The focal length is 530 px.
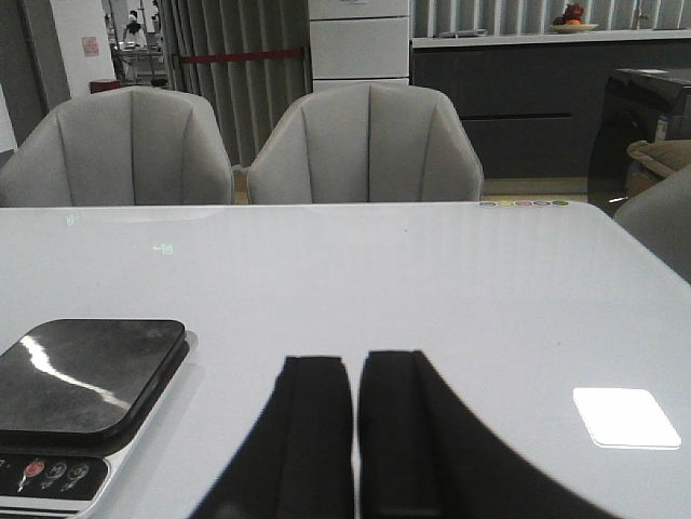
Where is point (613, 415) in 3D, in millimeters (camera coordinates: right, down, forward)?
(199, 124, 393)

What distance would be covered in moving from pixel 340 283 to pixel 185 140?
68.7cm

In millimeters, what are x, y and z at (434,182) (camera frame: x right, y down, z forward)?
(189, -132, 1086)

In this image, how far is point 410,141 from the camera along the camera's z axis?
3.680 feet

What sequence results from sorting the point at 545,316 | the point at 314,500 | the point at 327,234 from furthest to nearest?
1. the point at 327,234
2. the point at 545,316
3. the point at 314,500

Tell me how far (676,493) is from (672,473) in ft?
0.055

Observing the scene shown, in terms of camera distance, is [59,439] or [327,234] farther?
[327,234]

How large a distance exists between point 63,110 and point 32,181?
0.169m

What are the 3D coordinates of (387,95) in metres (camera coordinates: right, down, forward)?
(0.097, -0.328, 1.157)

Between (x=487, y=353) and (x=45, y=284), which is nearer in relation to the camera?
(x=487, y=353)

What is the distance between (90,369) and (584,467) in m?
0.356

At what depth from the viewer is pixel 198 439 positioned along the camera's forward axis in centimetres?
38.3

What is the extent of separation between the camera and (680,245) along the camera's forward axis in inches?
27.05

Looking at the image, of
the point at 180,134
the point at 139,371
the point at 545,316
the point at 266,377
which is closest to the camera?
the point at 139,371

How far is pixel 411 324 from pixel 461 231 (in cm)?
27.1

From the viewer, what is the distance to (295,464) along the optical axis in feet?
0.250

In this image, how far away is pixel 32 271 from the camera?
2.225 ft

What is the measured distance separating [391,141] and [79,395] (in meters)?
0.883

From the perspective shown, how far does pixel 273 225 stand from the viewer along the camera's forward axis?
2.655ft

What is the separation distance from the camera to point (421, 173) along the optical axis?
1.116 m

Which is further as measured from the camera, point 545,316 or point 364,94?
point 364,94

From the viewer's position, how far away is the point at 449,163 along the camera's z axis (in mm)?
1050

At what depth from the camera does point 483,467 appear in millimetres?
71
